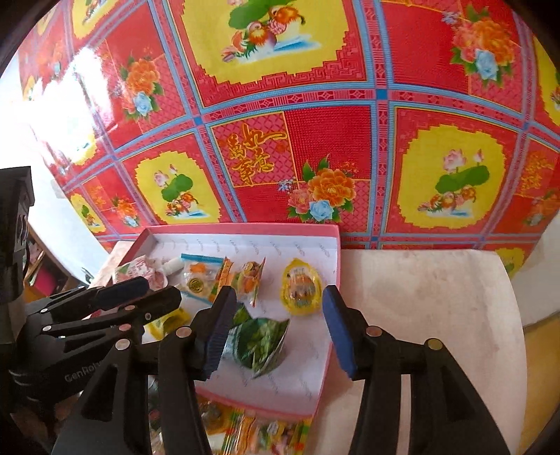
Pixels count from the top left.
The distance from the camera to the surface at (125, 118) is 0.16m.
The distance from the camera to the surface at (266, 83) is 0.13m.
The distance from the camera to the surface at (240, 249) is 0.25m.
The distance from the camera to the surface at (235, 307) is 0.11m.
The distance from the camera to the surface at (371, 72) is 0.10m.
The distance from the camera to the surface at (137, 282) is 0.16m.
